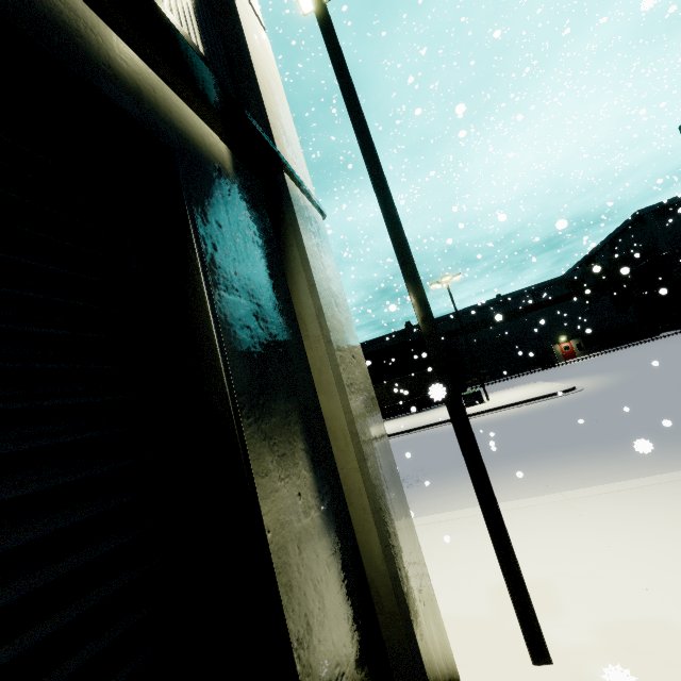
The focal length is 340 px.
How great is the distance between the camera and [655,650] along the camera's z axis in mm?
3012

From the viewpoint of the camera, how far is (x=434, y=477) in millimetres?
11102

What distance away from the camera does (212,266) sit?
1795 mm

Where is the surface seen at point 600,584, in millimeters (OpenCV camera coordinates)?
(3044, 2858, 3984)

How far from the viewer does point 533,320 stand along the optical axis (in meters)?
46.0

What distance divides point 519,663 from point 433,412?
1042 inches

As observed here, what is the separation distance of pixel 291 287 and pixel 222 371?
1.24 meters

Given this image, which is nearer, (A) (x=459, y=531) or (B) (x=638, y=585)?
(B) (x=638, y=585)

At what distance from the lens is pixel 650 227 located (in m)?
42.9

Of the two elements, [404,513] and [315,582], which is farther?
[404,513]

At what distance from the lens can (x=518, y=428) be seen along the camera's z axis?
14688 millimetres

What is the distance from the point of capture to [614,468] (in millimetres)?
7766

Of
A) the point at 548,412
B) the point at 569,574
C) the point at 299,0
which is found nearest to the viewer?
the point at 569,574

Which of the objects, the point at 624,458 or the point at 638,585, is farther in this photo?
the point at 624,458

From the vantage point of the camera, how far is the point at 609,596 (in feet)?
12.4

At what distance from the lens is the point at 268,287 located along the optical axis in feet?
7.77

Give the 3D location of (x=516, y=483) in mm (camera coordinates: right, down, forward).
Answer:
(4424, 3596, 8555)

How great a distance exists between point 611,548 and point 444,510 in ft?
13.2

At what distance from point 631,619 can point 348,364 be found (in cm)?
388

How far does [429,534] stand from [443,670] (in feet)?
13.9

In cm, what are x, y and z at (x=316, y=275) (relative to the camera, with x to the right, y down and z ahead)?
(-20, -54, 280)

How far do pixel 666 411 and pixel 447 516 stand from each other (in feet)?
30.6

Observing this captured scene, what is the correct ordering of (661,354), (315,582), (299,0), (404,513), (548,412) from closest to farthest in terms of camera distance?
1. (315,582)
2. (404,513)
3. (299,0)
4. (548,412)
5. (661,354)
